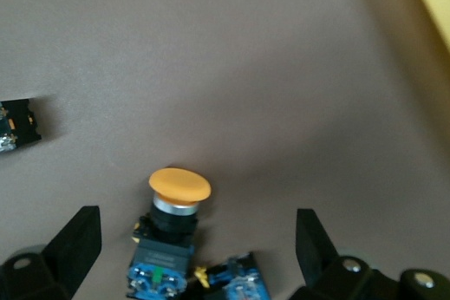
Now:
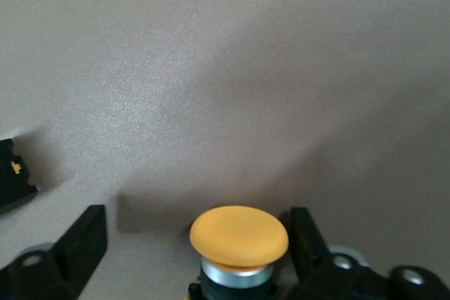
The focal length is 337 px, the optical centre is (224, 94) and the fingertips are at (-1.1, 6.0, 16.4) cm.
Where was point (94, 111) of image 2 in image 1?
[94, 90]
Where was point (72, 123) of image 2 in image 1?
[76, 96]
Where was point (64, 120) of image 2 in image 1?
[70, 93]
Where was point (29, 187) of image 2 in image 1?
[36, 135]
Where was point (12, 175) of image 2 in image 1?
[27, 124]
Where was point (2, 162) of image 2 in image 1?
[23, 114]
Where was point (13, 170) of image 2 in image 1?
[28, 121]
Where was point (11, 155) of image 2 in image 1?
[28, 110]
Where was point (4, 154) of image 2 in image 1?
[25, 109]
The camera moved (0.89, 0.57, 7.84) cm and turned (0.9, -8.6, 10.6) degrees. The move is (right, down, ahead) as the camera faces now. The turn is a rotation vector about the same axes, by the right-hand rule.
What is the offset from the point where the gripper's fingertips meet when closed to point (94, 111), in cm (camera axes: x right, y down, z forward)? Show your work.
Match in image 1: (94, 90)
Lens distortion: small
Without the rotation = (94, 90) rotated by (-0.9, 8.6, -10.6) degrees = (151, 114)
Parallax in x = 151 − 94 = 57 px
Pixels from centre = 151 − 224 = -73 px
Depth = (focal length × move right − pixels from centre × move ahead) / parallax = (337 × 0.89 − (-73) × 7.84) / 57 = (299.93 − (-572.32)) / 57 = 872.25 / 57 = 15.3 cm
Right of the camera = (x − centre x) × depth / focal length = (94 − 224) × 15.3 / 337 = -5.9 cm
Down from the camera = (y − centre y) × depth / focal length = (111 − 94) × 15.3 / 337 = 0.8 cm
Offset = (right, down, depth) − fingertips = (-5.9, 0.8, 15.3) − (-1.1, 6.0, 16.4) = (-4.8, -5.2, -1.1) cm
If I closed now, would that point be between the fingertips? no
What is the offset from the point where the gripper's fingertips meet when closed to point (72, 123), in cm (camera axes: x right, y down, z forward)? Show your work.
Match in image 1: (76, 96)
Lens distortion: small
Without the rotation = (76, 96) rotated by (-0.9, 8.6, -10.6) degrees = (136, 122)
Parallax in x = 136 − 72 = 64 px
Pixels from centre = 136 − 224 = -88 px
Depth = (focal length × move right − pixels from centre × move ahead) / parallax = (337 × 0.89 − (-88) × 7.84) / 64 = (299.93 − (-689.92)) / 64 = 989.85 / 64 = 15.5 cm
Right of the camera = (x − centre x) × depth / focal length = (72 − 224) × 15.5 / 337 = -7.0 cm
Down from the camera = (y − centre y) × depth / focal length = (123 − 94) × 15.5 / 337 = 1.3 cm
Offset = (right, down, depth) − fingertips = (-7.0, 1.3, 15.5) − (-1.1, 6.0, 16.4) = (-5.9, -4.7, -0.9) cm
If I closed now, would that point be between the fingertips? no
